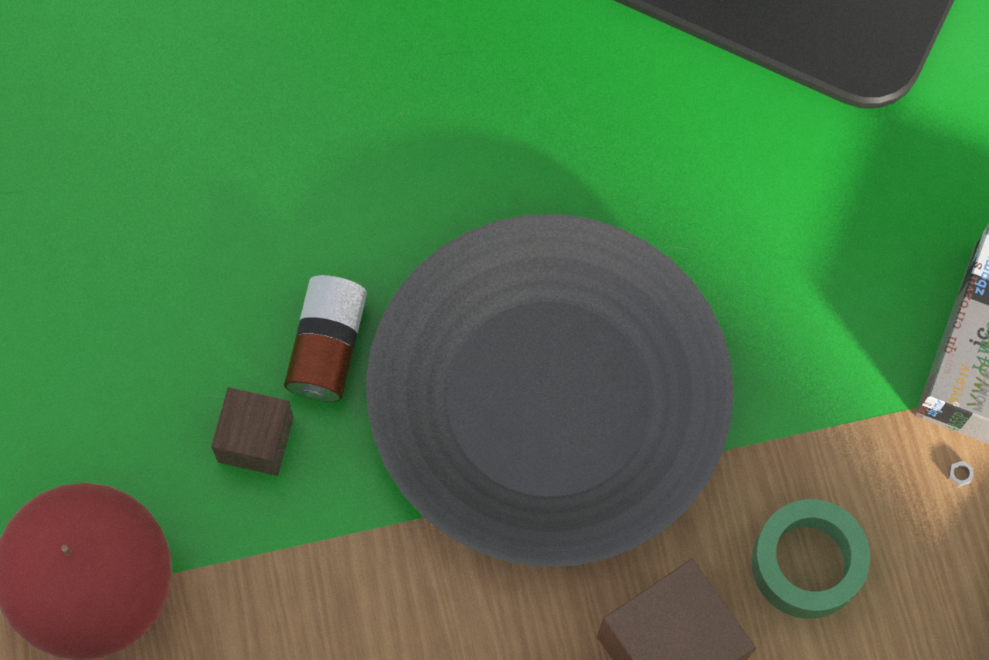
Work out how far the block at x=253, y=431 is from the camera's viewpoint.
About 0.926 m.
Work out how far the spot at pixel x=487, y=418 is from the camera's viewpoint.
About 0.953 m.
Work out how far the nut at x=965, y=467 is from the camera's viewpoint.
About 0.950 m.
